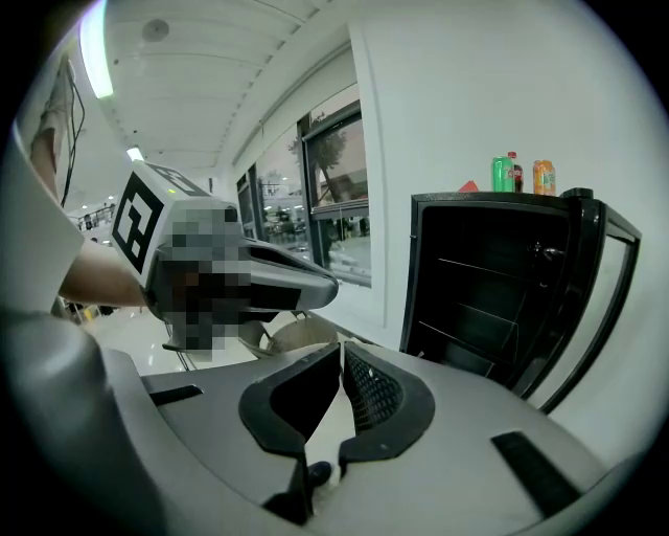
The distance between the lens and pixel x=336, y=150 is 118.8 centimetres.
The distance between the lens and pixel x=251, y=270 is 10.2 centimetres.
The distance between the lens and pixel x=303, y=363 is 7.3 centimetres.
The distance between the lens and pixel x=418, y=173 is 61.4 centimetres.
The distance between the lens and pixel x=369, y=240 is 129.3 centimetres.
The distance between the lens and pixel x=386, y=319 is 96.0 centimetres.
